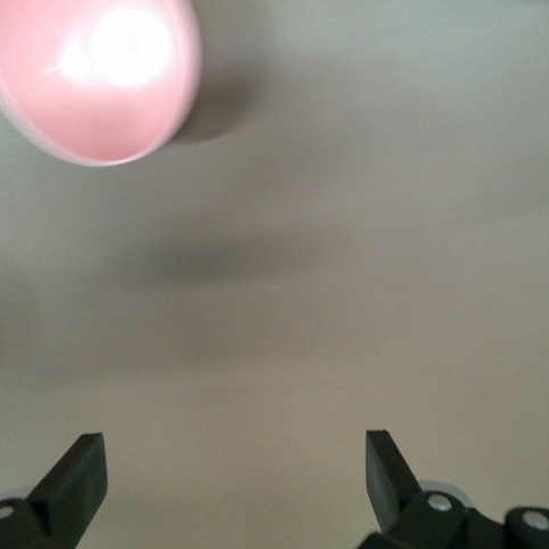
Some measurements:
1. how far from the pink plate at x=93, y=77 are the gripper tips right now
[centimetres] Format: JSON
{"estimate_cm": 28.2}
